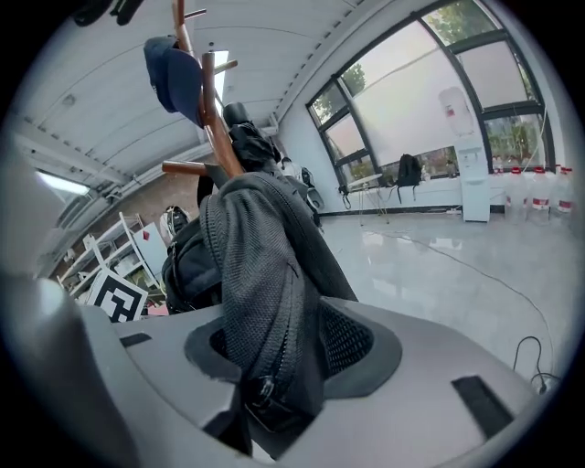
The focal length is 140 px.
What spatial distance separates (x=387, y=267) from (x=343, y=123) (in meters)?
2.521

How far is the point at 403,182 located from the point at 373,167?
2.148 ft

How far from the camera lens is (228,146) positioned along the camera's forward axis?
17.7 centimetres

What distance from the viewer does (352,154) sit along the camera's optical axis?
2.268 m

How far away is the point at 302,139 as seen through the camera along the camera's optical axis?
2820mm

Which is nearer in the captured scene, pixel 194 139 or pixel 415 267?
pixel 415 267

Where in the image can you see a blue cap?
(177,78)

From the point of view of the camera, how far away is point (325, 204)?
3.230 meters

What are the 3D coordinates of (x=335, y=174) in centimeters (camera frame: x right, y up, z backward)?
(89.0, 122.5, -271.2)

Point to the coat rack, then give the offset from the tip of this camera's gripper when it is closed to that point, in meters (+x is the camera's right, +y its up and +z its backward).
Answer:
(214, 118), offset (-0.116, 0.232, -0.056)

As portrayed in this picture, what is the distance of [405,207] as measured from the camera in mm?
1675

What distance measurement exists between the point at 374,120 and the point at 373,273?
2227mm

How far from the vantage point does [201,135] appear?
2.075 metres

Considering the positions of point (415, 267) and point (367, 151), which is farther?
point (367, 151)

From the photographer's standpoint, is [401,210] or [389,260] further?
[401,210]

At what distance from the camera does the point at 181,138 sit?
194.5cm

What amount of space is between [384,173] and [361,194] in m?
0.529

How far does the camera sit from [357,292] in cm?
98.3

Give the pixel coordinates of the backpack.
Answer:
(257, 264)

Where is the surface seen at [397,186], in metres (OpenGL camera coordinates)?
(1.525, 0.676, -1.680)
